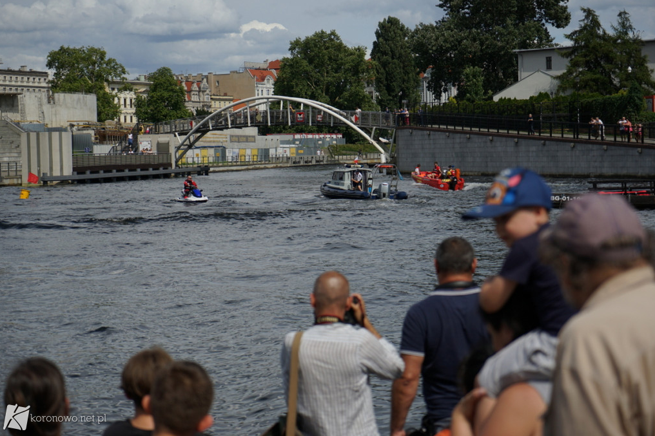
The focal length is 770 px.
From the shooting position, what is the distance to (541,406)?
9.04 feet

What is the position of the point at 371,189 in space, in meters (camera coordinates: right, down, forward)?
(2.36, -1.58, 41.94)

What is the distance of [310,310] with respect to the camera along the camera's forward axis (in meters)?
15.3

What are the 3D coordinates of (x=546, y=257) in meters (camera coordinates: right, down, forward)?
(0.68, 0.12, 2.39)

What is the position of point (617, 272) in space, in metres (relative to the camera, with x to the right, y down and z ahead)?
(0.84, 0.16, 2.23)

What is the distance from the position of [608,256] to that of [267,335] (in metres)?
11.5

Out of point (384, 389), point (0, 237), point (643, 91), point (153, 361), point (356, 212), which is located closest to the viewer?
point (153, 361)

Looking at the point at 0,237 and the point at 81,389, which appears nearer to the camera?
the point at 81,389

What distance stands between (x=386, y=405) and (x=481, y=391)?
22.6 ft

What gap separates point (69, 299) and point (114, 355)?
17.0 ft

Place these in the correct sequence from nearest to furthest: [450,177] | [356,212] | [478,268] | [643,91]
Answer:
[478,268] → [356,212] → [450,177] → [643,91]

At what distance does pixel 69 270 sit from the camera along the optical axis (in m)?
20.9

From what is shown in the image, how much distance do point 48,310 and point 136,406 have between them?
12.4 meters

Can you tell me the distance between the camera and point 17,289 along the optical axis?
59.4ft

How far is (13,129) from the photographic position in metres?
64.4

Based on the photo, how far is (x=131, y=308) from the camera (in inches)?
622

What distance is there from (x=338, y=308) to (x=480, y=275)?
46.0ft

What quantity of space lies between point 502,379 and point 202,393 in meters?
1.28

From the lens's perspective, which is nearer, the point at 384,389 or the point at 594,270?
the point at 594,270

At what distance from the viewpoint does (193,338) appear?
1316 centimetres

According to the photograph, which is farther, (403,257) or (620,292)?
(403,257)

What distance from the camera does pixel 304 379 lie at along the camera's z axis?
4.48 metres

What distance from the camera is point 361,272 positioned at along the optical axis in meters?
19.8
